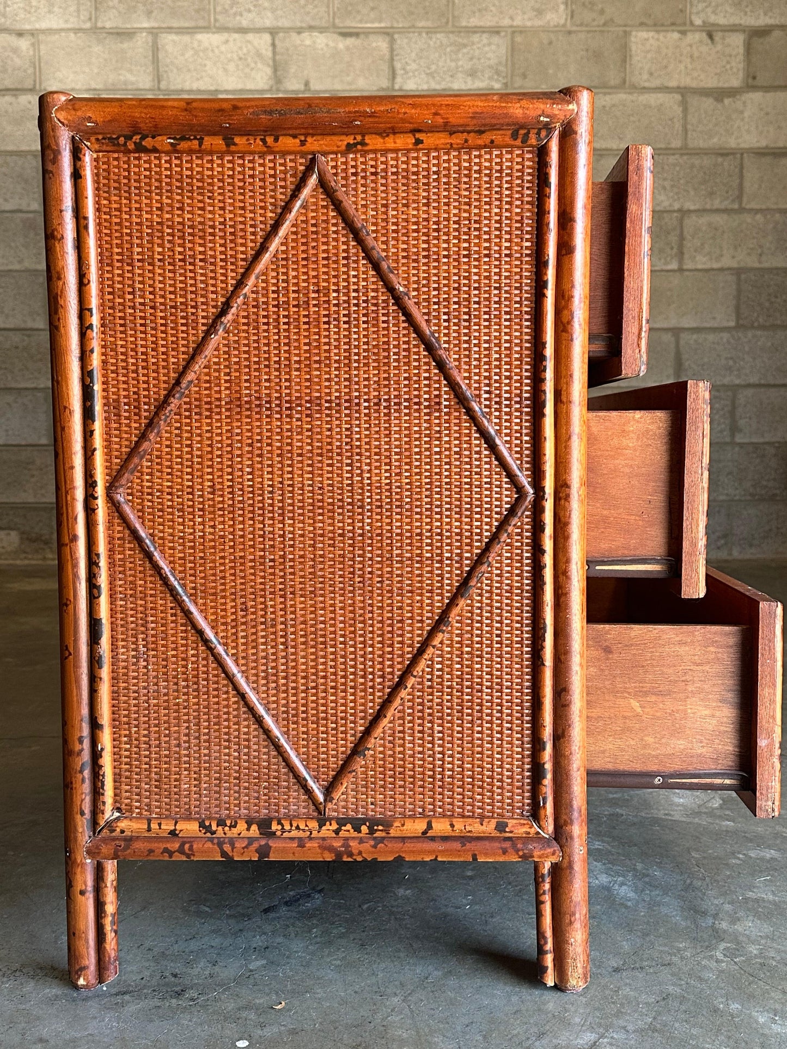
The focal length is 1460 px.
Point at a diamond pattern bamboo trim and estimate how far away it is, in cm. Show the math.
Location: (182, 391)
Edge pixels: (318, 155), (323, 811)
Apparent size = √((323 − 318)² + (811 − 155)²) = 656 px
True size ≈ 63.6 cm
Depth = focal length × true size ÷ apparent size = 1460 × 63.6 ÷ 656 = 141.5 cm
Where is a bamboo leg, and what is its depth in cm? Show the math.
Location: (571, 547)
Edge pixels: (571, 988), (577, 88)
Apparent size = √((577 − 571)² + (988 − 88)²) = 900 px
True size ≈ 87.8 cm
Depth = focal length × true size ÷ apparent size = 1460 × 87.8 ÷ 900 = 142.4 cm
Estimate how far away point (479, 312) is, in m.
1.407
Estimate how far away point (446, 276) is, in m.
1.404
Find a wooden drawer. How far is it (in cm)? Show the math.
Location: (621, 270)
Edge pixels: (613, 381), (629, 146)
Apparent size = √((629 − 613)² + (381 − 146)²) = 236 px
True size ≈ 23.5 cm
Depth = focal length × true size ÷ apparent size = 1460 × 23.5 ÷ 236 = 145.4 cm
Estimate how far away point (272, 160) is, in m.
1.396
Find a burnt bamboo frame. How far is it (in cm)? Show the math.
Location: (551, 491)
Edge pixels: (324, 100), (337, 856)
Apparent size = √((337 − 324)² + (856 − 100)²) = 756 px
True size ≈ 73.6 cm
Depth = focal length × true size ÷ apparent size = 1460 × 73.6 ÷ 756 = 142.1 cm
